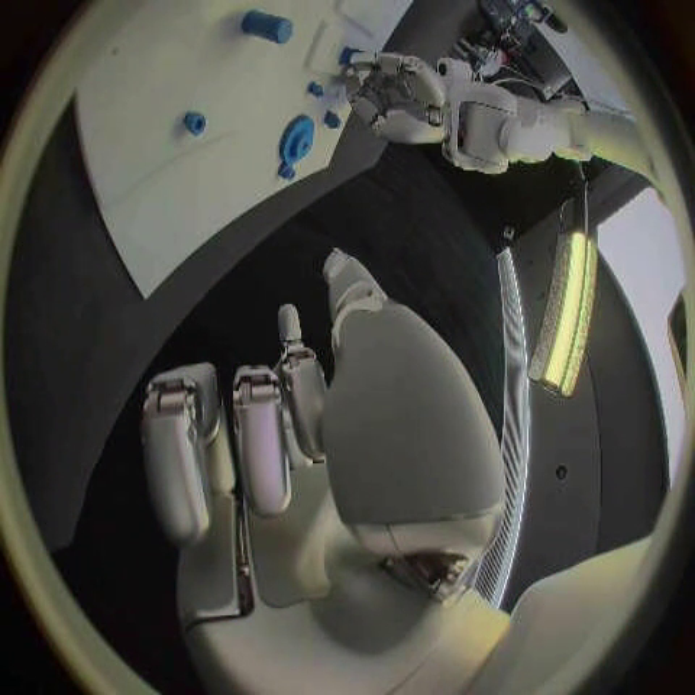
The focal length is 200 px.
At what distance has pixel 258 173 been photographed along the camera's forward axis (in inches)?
8.16

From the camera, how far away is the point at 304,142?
214 mm

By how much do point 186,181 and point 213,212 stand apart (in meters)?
0.064

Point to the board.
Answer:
(145, 175)

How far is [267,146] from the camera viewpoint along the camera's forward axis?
185mm

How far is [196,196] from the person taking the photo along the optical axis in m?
0.145

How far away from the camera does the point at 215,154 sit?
130mm

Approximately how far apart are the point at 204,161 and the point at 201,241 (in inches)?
3.59

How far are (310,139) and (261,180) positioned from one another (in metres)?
0.086

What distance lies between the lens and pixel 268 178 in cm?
23.6

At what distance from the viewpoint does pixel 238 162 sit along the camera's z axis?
16.5 cm

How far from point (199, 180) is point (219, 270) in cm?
16.8

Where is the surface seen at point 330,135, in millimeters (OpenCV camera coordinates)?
(-21, -312, 279)

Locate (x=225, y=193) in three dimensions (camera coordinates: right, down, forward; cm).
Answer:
(-13.9, -14.7, 18.1)

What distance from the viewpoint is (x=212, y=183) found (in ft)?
0.502
